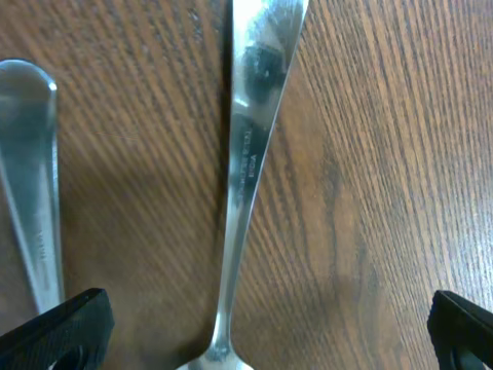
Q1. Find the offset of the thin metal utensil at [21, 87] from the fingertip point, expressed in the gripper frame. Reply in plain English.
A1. Should be 67 mm to the left, 57 mm up and 21 mm forward.

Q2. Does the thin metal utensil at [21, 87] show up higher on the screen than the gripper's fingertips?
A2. Yes.

